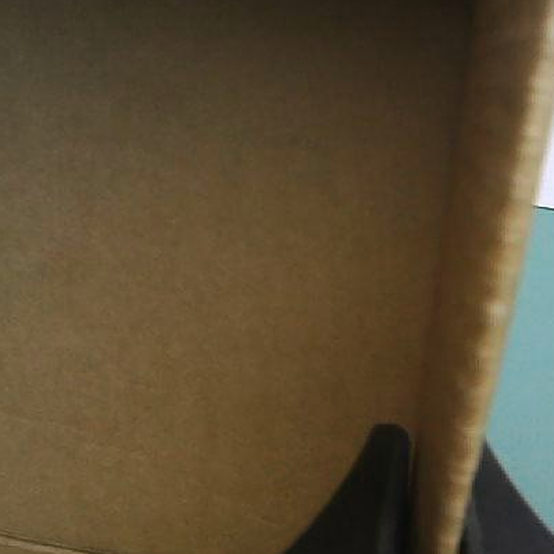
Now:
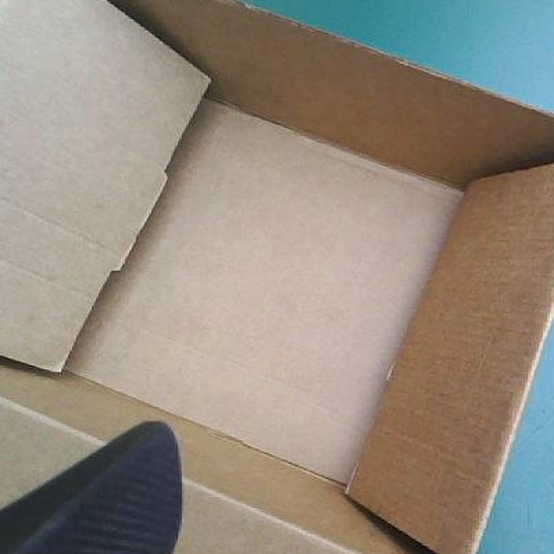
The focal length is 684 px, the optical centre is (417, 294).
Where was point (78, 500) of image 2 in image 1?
on the gripper
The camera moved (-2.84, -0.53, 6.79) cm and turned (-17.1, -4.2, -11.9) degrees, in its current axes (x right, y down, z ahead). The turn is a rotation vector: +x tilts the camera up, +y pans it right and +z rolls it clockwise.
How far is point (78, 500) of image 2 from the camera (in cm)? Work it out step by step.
Match in image 1: it moves with the camera, so can't triangulate
Depth ≈ 9.0 cm
